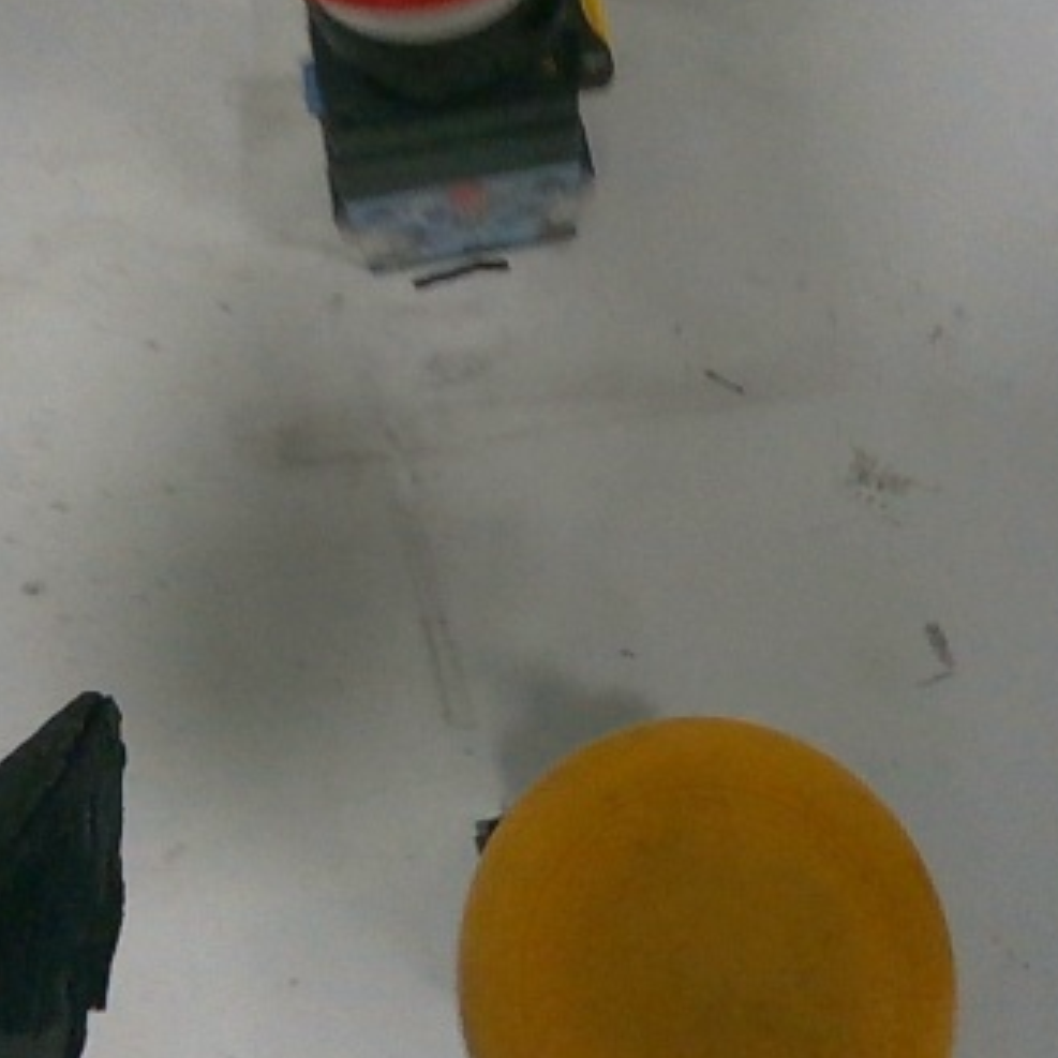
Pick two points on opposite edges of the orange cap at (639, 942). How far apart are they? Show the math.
Actual span: about 3.8 cm
Opposite edges: (461, 942), (950, 942)
Span in the image = 950 - 461 = 489 px
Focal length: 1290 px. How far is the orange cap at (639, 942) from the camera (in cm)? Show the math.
Distance = focal length * actual span / span in the image = 1290 * 3.8 / 489 = 10.0 cm
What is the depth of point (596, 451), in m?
0.19
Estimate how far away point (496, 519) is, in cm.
18.3
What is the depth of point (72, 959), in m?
0.09
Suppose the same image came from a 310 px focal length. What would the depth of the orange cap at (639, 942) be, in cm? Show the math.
Distance = focal length * actual span / span in the image = 310 * 3.8 / 489 = 2.4 cm
